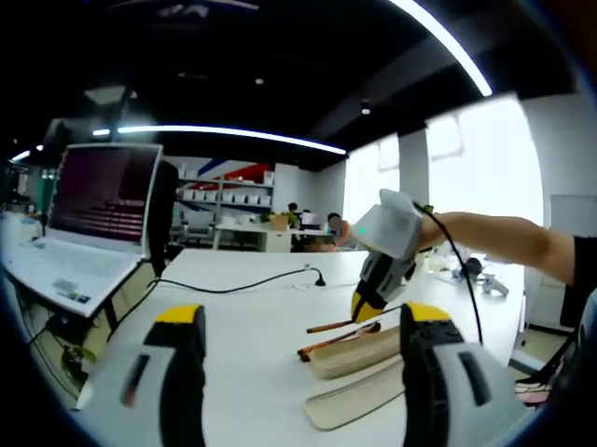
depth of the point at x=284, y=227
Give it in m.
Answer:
3.080 metres.
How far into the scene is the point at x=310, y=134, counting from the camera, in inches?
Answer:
150.7 inches.
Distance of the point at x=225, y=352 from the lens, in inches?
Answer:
9.2 inches.
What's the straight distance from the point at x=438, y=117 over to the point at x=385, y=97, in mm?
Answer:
831 millimetres.
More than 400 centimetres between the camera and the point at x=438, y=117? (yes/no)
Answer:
No.
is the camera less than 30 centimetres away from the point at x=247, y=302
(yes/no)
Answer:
No.
